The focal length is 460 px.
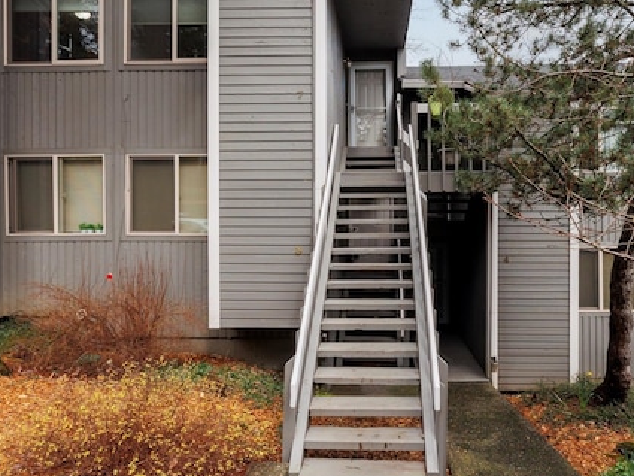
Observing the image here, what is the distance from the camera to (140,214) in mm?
7110

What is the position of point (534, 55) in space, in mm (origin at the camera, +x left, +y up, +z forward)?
(-2519, 2104, 5061)

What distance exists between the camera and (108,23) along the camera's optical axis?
704cm

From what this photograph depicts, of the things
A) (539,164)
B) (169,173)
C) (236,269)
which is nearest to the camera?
(539,164)

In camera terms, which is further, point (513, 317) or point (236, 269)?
point (513, 317)

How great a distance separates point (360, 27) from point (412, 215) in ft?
14.8

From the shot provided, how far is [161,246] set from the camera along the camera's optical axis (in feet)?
22.8

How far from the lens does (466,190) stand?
583 cm

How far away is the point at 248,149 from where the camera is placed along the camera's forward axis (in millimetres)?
5949

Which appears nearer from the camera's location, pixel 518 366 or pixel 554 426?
pixel 554 426

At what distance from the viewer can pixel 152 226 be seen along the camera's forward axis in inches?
278

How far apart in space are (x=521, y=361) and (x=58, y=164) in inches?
309

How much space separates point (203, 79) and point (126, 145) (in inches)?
57.6

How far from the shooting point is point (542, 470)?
12.1 feet

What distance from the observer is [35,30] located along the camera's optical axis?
7309mm

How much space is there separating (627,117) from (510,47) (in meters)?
1.56

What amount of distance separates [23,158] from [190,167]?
249 centimetres

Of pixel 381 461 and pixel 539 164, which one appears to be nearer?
pixel 381 461

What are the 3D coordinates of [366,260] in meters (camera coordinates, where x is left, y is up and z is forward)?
(-0.81, -0.35, 7.32)

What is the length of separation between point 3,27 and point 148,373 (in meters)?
5.64

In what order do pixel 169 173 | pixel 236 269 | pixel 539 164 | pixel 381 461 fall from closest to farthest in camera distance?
pixel 381 461 < pixel 539 164 < pixel 236 269 < pixel 169 173

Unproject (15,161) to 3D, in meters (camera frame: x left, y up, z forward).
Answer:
(4.35, 1.12, 7.39)

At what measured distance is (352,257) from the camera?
692cm
